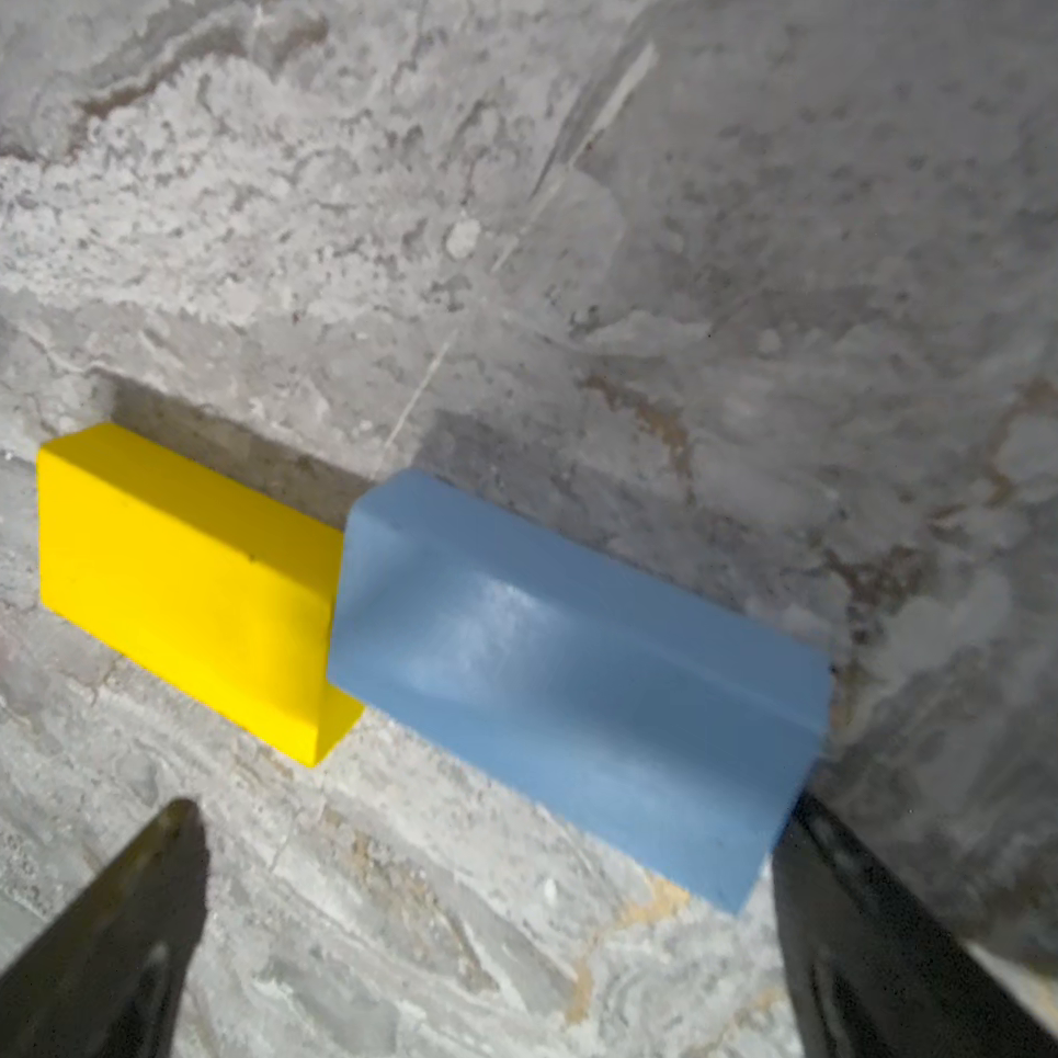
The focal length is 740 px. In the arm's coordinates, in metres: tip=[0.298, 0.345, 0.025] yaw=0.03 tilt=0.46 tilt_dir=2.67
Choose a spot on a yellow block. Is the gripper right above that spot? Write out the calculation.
Yellow block: pixel (190, 570)
Going straight down, the gripper lands at: (551, 761)
Error right in the picture: about -0.050 m
Error up in the picture: about 0.027 m
Picture right, in the arm's axes = (cos(yaw), sin(yaw)) = (cos(0.03), sin(0.03)) = (1.000, 0.030)
Picture up, in the arm's axes = (-sin(yaw), cos(yaw)) = (-0.030, 1.000)
Move = error right * picture right + error up * picture up = -0.050 * (1.000, 0.030) + 0.027 * (-0.030, 1.000) = (-0.051, 0.025) m
Target = tip + move = (0.298, 0.345) + (-0.051, 0.025) = (0.247, 0.370) m
Length of the move = sqrt((-0.051)^2 + 0.025^2) = 0.057 m
Lined up (within 0.02 m)? 0.057 >= 0.02, so no
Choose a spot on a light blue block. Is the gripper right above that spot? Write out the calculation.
Light blue block: pixel (621, 698)
Going straight down, the gripper lands at: (551, 761)
Error right in the picture: about 0.015 m
Error up in the picture: about 0.024 m
Picture right, in the arm's axes = (cos(yaw), sin(yaw)) = (cos(0.03), sin(0.03)) = (1.000, 0.030)
Picture up, in the arm's axes = (-sin(yaw), cos(yaw)) = (-0.030, 1.000)
Move = error right * picture right + error up * picture up = 0.015 * (1.000, 0.030) + 0.024 * (-0.030, 1.000) = (0.014, 0.024) m
Target = tip + move = (0.298, 0.345) + (0.014, 0.024) = (0.312, 0.369) m
Length of the move = sqrt(0.014^2 + 0.024^2) = 0.028 m
Lined up (within 0.02 m)? 0.028 >= 0.02, so no
